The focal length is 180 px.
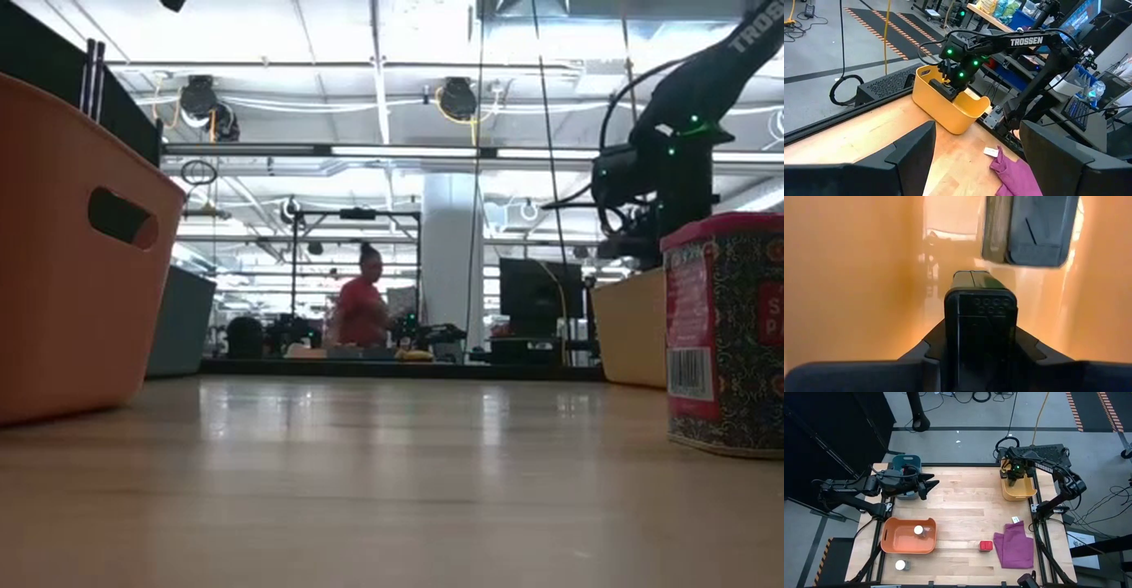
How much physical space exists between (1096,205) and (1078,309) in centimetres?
8.8

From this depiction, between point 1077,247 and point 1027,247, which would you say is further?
point 1077,247

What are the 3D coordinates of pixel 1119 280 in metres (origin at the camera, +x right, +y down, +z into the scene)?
(0.119, -0.010, 0.129)

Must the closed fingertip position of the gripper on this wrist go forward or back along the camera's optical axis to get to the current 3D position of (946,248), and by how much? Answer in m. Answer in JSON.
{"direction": "forward", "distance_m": 0.047}

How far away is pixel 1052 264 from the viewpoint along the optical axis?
8.0 cm

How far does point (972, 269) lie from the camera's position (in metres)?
0.16

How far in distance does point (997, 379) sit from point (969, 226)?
0.402 ft

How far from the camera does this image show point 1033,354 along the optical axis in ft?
0.21

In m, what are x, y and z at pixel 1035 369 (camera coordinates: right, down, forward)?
(0.025, 0.024, 0.057)

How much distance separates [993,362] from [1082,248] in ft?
0.47

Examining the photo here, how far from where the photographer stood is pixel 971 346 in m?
0.07

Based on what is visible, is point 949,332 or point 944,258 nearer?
point 949,332

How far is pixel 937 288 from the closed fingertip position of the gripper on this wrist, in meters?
0.07

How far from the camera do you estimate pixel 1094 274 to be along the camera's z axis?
0.15 metres

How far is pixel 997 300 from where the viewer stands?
7.0 cm

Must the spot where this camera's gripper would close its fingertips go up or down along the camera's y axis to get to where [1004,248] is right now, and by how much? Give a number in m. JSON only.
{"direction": "up", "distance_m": 0.041}

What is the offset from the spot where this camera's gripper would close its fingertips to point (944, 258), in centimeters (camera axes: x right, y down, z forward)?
(-2.4, -5.1, 4.9)

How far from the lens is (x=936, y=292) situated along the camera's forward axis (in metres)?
0.17

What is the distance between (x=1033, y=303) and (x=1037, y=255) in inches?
3.92

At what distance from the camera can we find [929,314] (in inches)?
6.73

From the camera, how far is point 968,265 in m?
0.16

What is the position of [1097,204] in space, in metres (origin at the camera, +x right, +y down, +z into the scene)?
(0.112, -0.073, 0.141)

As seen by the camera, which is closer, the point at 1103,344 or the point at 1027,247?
the point at 1027,247

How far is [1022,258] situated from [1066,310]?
4.77 inches
